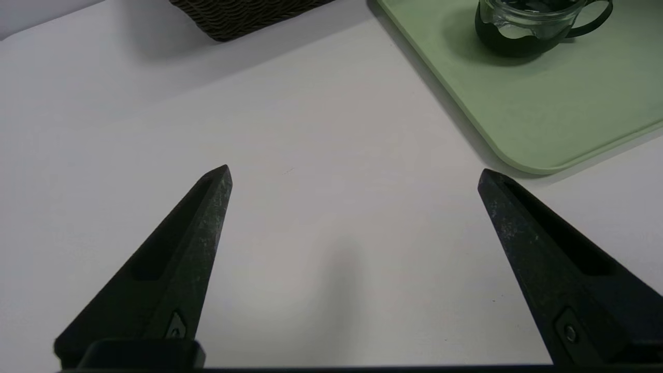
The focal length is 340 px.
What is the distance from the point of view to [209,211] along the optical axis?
10.1 centimetres

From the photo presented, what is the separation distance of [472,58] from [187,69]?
0.275 meters

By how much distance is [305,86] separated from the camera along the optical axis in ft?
1.005

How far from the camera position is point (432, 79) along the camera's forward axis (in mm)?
290

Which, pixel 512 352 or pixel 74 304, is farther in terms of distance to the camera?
pixel 74 304

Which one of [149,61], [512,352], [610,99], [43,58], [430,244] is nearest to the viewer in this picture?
[512,352]

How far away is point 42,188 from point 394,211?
30.9 cm

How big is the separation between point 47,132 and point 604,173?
0.483 metres

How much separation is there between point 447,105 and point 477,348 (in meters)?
0.181

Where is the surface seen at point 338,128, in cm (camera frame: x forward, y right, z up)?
(28.0, 0.6, 5.0)

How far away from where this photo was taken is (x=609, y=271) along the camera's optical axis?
7.4 centimetres

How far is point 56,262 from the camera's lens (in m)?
0.260

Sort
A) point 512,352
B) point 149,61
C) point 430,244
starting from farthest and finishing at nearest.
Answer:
point 149,61 > point 430,244 > point 512,352

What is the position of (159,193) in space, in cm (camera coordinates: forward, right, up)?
(27.6, -14.2, -0.4)

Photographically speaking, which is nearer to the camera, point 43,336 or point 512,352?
point 512,352

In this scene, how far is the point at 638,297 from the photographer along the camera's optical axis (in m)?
0.068

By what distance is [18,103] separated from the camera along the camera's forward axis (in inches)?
13.79

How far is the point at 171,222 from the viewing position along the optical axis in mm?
90

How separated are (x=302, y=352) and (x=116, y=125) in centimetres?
27.1

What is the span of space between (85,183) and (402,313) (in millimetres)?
286

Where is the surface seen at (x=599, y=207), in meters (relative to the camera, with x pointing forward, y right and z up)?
(0.222, 0.181, -0.013)

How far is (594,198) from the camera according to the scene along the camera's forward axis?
225mm

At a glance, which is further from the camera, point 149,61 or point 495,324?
point 149,61
